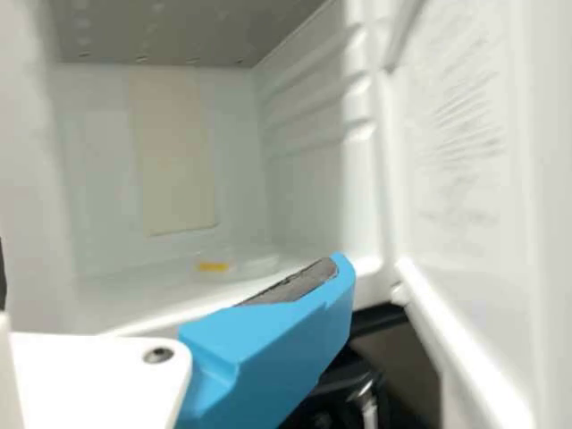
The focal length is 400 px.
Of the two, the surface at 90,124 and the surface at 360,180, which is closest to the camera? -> the surface at 360,180
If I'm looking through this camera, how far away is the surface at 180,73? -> 0.538 m
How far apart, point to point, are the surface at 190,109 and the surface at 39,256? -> 0.323 m
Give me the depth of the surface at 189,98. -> 0.542 m
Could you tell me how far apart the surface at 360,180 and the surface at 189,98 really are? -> 0.276 m
